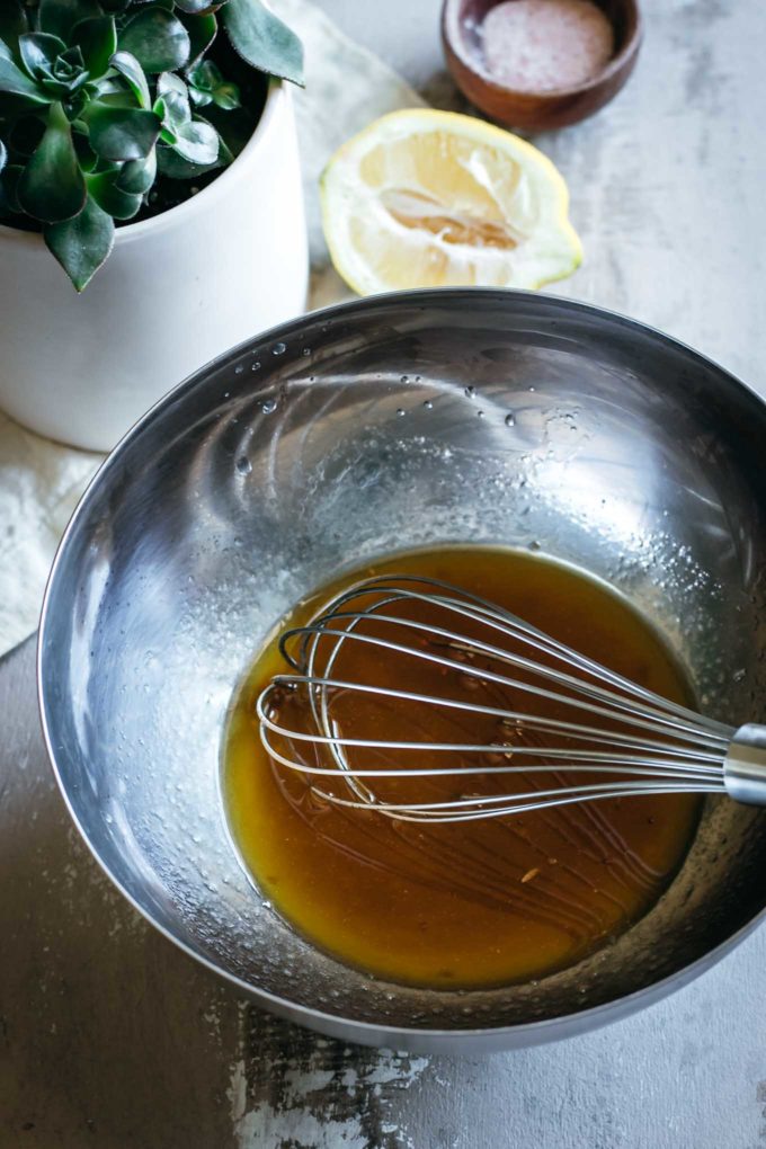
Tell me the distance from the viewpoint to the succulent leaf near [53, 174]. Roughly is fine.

18 inches.

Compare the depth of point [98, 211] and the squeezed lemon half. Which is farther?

The squeezed lemon half.

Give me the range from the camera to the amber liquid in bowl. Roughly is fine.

19 inches.

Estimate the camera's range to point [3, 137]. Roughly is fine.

18 inches.

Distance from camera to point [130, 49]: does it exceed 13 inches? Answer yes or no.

Yes.

